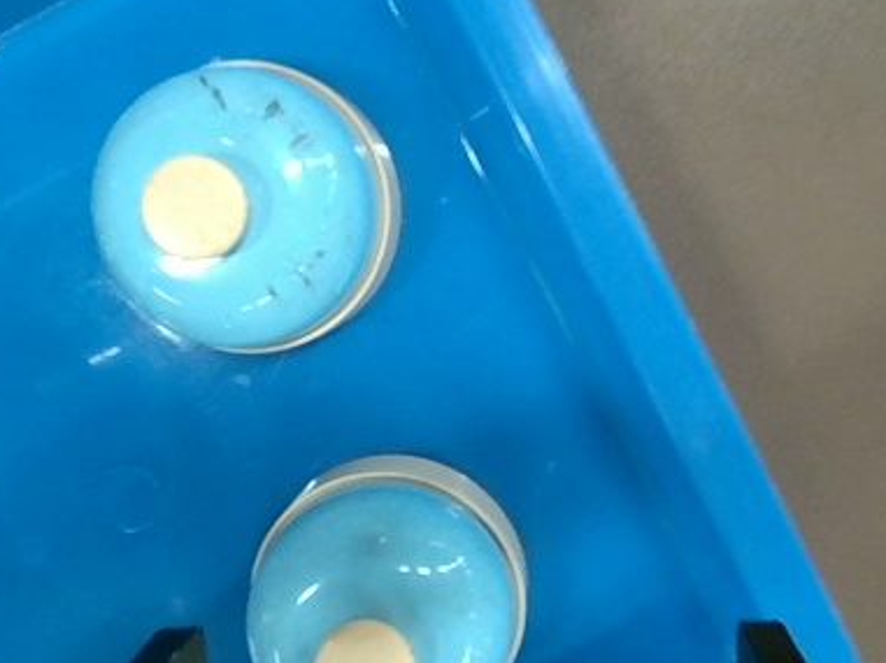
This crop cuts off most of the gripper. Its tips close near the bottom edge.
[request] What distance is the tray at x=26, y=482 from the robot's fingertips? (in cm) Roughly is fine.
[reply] approximately 13 centimetres
